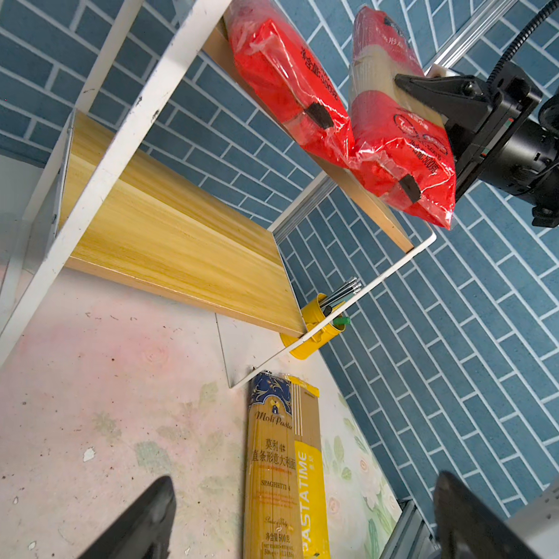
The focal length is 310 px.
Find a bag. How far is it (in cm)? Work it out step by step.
Location: (278, 66)
Opposite edges: (265, 104), (318, 61)
Size in the image = sqrt((318 - 265)^2 + (104 - 61)^2) = 68 px
Actual size ≈ 3.3 cm
Depth = focal length * actual size / size in the image = 310 * 3.3 / 68 = 15.0 cm
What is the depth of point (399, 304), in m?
0.765
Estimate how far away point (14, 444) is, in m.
0.280
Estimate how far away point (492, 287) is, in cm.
66.3
